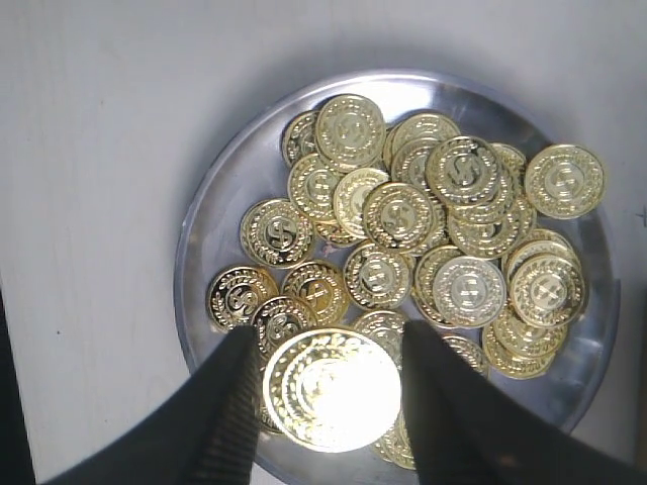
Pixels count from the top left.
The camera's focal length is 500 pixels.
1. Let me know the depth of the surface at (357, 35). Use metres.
0.255 m
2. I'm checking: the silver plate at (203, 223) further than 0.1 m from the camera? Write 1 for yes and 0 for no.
1
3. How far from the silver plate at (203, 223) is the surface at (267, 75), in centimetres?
8.3 cm
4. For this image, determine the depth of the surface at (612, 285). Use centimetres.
23.4 cm
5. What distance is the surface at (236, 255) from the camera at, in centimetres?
24.6 cm
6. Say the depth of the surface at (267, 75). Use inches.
10.1 in
